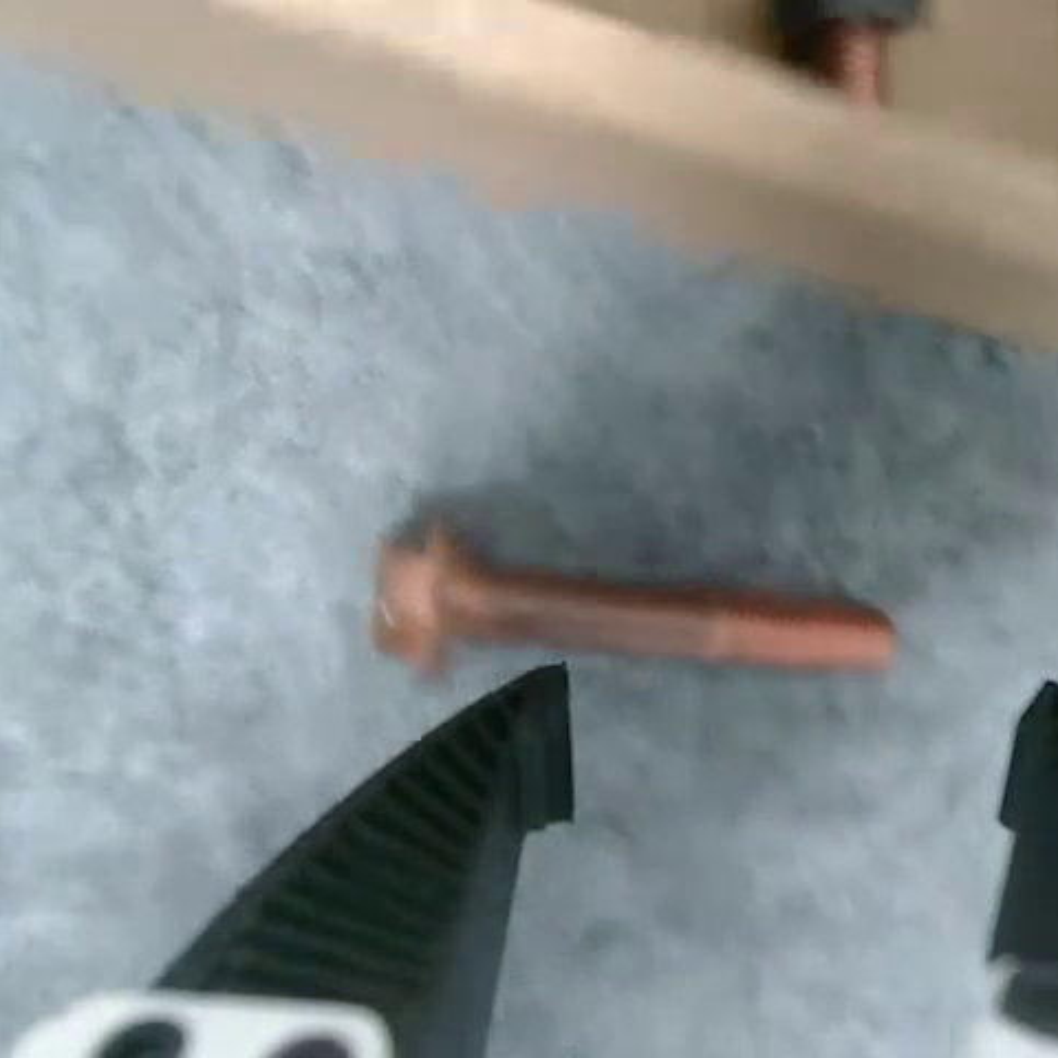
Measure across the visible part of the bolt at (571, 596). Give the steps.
True size ≈ 6.1 cm
Edges: (377, 598), (798, 594)
Size in the image = √((798 − 377)² + (598 − 594)²) = 421 px
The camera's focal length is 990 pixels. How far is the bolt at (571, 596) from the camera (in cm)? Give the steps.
Depth = focal length × true size ÷ size in the image = 990 × 6.1 ÷ 421 = 14.3 cm
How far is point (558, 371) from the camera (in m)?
0.136
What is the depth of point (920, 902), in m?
0.168
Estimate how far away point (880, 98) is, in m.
0.124
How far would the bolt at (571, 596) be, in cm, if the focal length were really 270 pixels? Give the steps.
Depth = focal length × true size ÷ size in the image = 270 × 6.1 ÷ 421 = 3.9 cm
